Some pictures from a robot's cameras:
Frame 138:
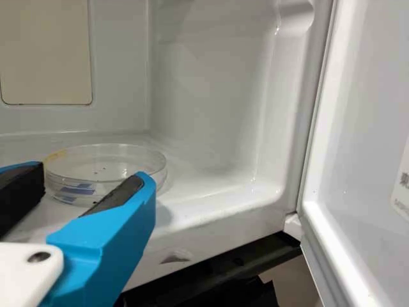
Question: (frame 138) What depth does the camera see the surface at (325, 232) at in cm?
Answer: 16.3 cm.

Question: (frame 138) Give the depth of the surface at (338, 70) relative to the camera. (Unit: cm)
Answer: 16.4 cm.

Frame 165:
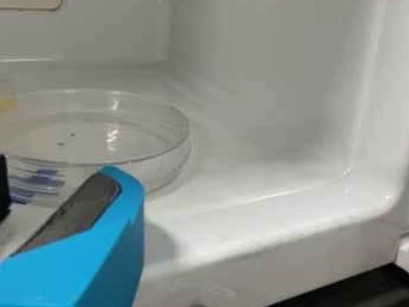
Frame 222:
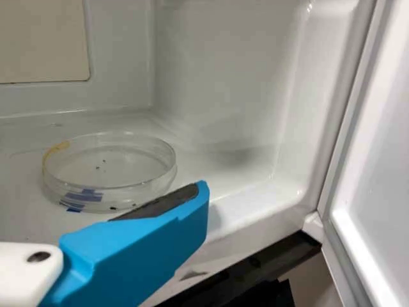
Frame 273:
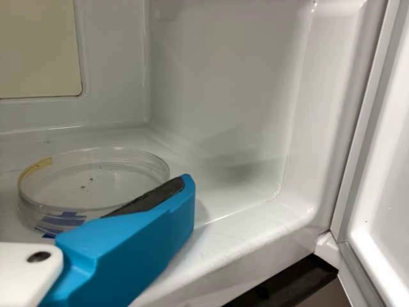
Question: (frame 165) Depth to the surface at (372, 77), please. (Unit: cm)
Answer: 21.5 cm.

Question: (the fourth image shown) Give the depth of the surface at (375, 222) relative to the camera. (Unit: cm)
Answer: 14.3 cm.

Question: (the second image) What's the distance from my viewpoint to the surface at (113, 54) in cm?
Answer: 36.0 cm.

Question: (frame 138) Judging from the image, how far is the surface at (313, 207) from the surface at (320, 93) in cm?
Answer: 7.1 cm.

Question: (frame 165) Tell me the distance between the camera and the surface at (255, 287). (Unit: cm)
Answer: 18.9 cm.

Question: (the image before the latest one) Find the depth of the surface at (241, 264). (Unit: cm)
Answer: 17.9 cm.

